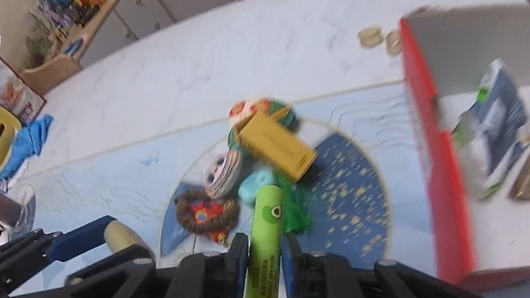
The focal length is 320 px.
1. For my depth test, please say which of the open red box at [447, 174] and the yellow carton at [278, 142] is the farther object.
The yellow carton
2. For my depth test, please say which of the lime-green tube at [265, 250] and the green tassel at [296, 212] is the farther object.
The green tassel
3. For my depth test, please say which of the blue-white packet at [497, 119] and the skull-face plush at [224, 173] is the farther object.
The skull-face plush
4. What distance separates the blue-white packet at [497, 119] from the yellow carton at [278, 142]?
198 mm
